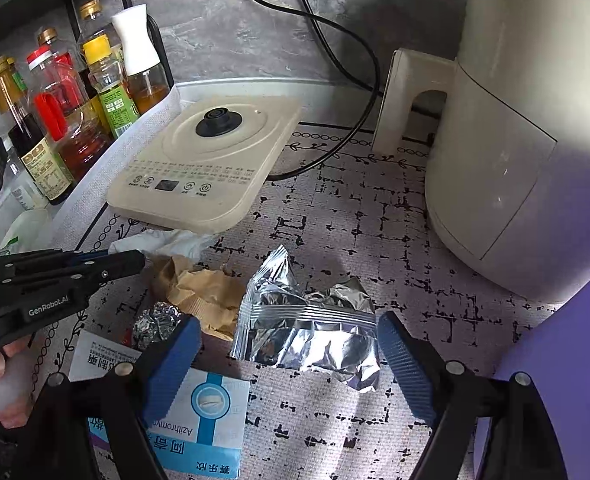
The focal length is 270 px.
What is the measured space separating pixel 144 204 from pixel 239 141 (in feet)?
0.376

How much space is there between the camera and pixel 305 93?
0.310 metres

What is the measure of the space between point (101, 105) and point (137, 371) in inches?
14.16

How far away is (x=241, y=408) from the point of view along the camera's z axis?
12.4 centimetres

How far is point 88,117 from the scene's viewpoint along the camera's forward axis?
22.8cm

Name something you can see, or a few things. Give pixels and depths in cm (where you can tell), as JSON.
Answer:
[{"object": "blue-and-white medicine box", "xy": [197, 418], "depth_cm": 11.1}, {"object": "crumpled brown paper bag", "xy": [201, 287]}, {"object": "small foil ball", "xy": [156, 322], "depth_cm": 13.7}, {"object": "cream air fryer", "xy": [538, 128]}]

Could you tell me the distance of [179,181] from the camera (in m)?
0.228

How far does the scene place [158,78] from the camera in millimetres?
289

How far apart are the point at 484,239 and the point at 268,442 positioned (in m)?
0.197

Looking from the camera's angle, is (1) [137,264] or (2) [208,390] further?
(1) [137,264]

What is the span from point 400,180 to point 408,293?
125 mm

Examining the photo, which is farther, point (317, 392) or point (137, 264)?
point (137, 264)

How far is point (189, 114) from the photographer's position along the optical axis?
1.026 ft

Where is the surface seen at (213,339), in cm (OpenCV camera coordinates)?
(-5.6, 6.9, 16.9)

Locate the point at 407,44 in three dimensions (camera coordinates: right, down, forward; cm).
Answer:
(13.3, -22.7, 22.8)

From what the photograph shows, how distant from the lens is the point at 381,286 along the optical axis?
7.37 inches

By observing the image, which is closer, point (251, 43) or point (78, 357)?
point (78, 357)

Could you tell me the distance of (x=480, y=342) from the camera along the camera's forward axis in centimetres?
15.3
